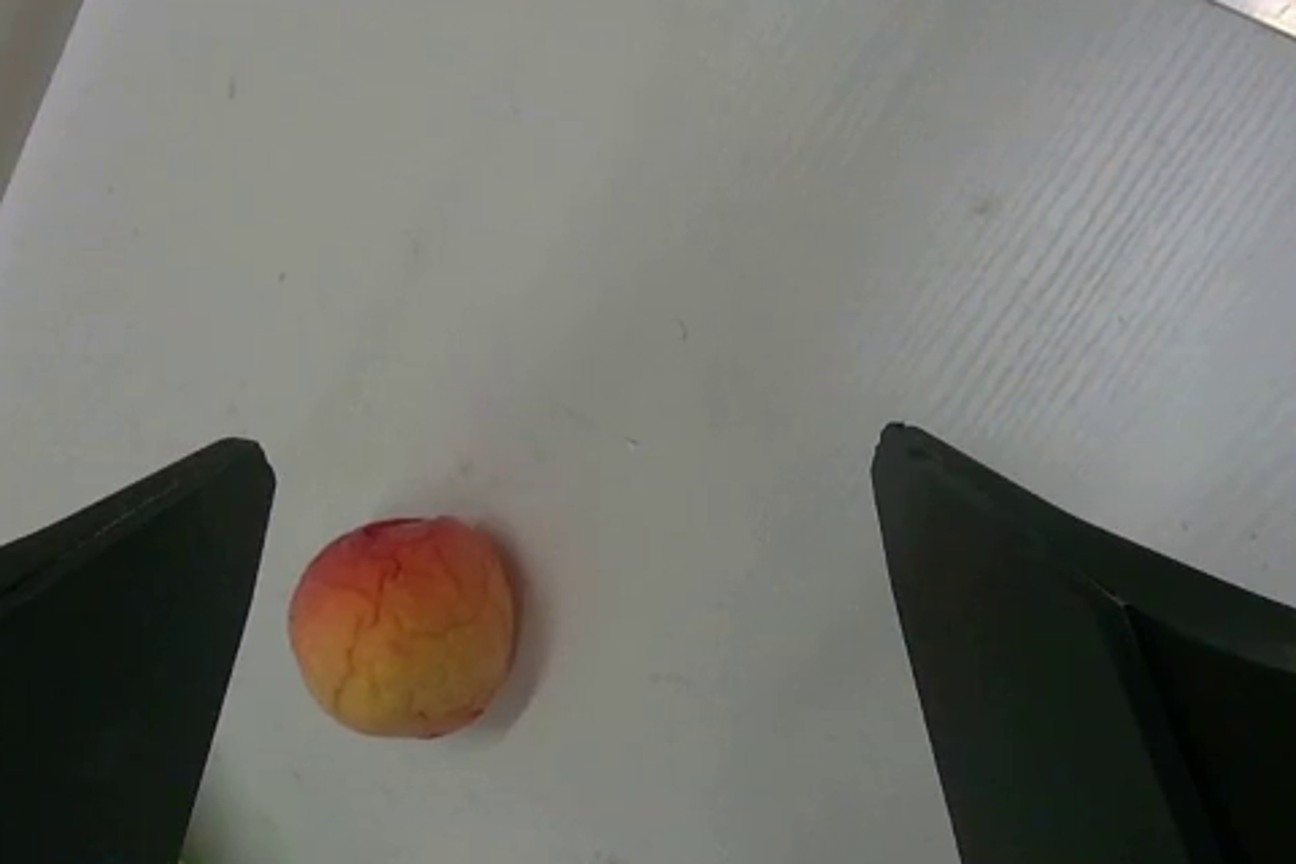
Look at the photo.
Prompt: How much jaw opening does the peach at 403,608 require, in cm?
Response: Something like 6.5 cm.

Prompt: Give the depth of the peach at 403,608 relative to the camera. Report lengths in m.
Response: Depth: 0.298 m.

